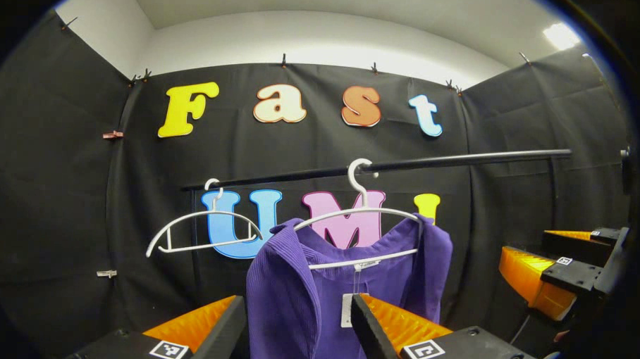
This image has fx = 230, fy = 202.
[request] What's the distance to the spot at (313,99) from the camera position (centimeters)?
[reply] 103.4 centimeters from the camera.
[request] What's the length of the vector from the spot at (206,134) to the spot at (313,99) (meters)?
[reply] Close to 0.538 meters.
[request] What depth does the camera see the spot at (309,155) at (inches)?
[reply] Somewhere near 37.8 inches.
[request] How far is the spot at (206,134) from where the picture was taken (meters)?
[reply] The depth is 0.905 meters.
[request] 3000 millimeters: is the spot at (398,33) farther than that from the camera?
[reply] no
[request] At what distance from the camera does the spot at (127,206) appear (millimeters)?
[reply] Somewhere near 747 millimeters.
